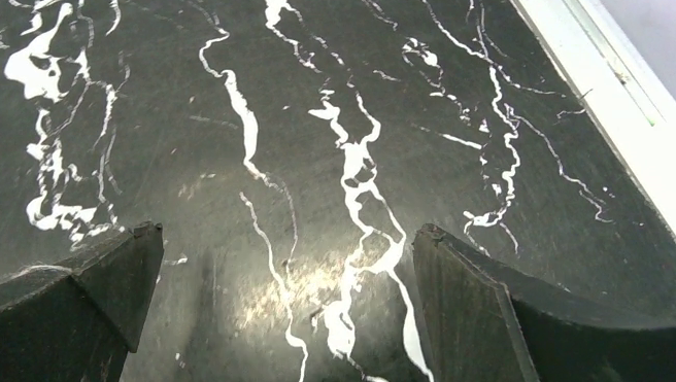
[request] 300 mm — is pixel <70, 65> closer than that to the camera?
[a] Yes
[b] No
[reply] a
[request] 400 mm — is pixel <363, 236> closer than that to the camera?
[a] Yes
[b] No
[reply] a
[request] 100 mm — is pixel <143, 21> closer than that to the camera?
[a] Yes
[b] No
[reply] b
